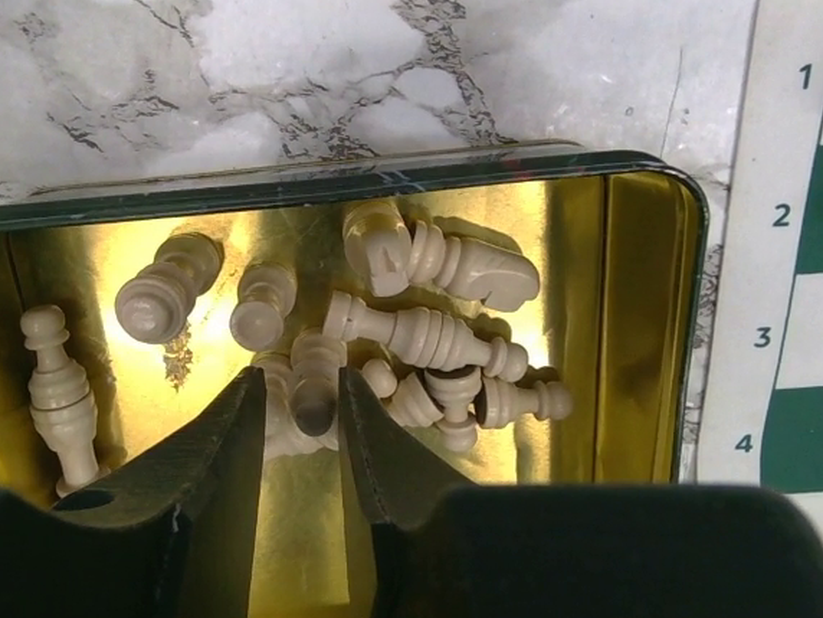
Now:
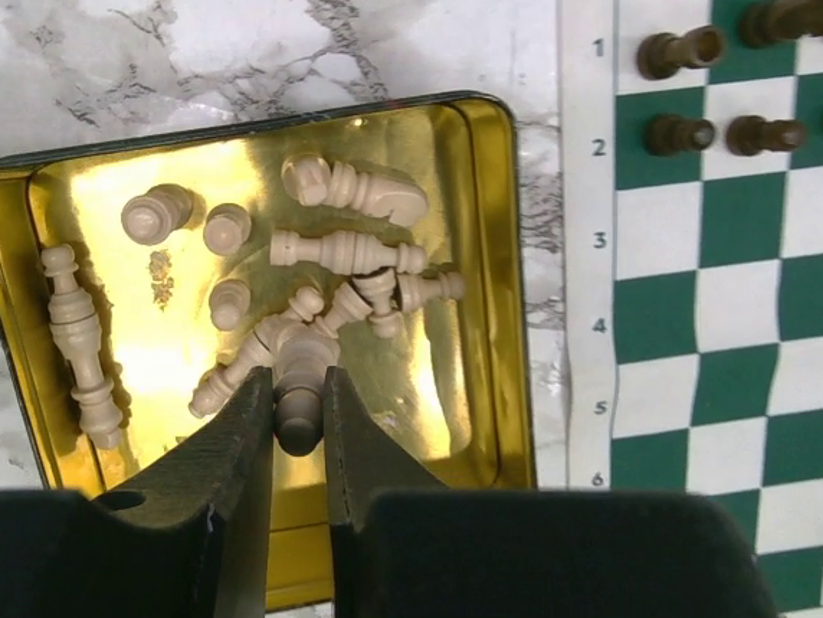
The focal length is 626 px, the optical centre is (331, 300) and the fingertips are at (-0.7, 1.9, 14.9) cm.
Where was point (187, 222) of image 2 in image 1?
[213, 286]
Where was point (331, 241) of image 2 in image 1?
[408, 321]
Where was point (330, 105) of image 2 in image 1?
[414, 145]
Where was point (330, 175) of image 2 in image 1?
[410, 245]
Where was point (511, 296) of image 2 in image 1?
[642, 414]
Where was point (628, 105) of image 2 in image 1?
out of view
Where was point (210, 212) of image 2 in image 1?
[244, 277]
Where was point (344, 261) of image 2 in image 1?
[421, 349]
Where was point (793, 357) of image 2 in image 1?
out of view
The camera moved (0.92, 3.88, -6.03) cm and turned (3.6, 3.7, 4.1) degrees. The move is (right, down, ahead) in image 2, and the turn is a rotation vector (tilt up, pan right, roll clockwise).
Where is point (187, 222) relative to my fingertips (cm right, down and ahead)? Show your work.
In image 1: (213, 286)
Lens distortion: small
With the camera's turn undone = (213, 286) rotated by (-3.6, -3.7, -4.1) degrees = (171, 335)
Shift in y = 335 - 222 = 113 px
Pixels from centre = 335 - 300 = 35 px
Depth = (focal length * move down - pixels from centre * move ahead) / shift = (626 * 3.88 - 35 * (-6.03)) / 113 = (2428.88 - (-211.05)) / 113 = 2639.93 / 113 = 23.4 cm
Right of the camera = (x - centre x) * depth / focal length = (187 - 331) * 23.4 / 626 = -5.4 cm
Down from the camera = (y - centre y) * depth / focal length = (222 - 300) * 23.4 / 626 = -2.9 cm
From the fingertips = (right, down, depth) - fingertips = (-5.4, -2.9, 23.4) - (-0.7, 1.9, 14.9) = (-4.7, -4.8, 8.5) cm
Would the fingertips close on that exact spot? no
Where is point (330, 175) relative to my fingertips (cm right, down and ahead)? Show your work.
In image 1: (410, 245)
Lens distortion: small
With the camera's turn undone = (410, 245) rotated by (-3.6, -3.7, -4.1) degrees = (366, 281)
Shift in y = 281 - 175 = 106 px
Pixels from centre = 281 - 300 = -19 px
Depth = (focal length * move down - pixels from centre * move ahead) / shift = (626 * 3.88 - (-19) * (-6.03)) / 106 = (2428.88 - 114.57) / 106 = 2314.31 / 106 = 21.8 cm
Right of the camera = (x - centre x) * depth / focal length = (330 - 331) * 21.8 / 626 = 0.0 cm
Down from the camera = (y - centre y) * depth / focal length = (175 - 300) * 21.8 / 626 = -4.4 cm
From the fingertips = (right, down, depth) - fingertips = (0.0, -4.4, 21.8) - (-0.7, 1.9, 14.9) = (0.7, -6.3, 6.9) cm
Would the fingertips close on that exact spot? no
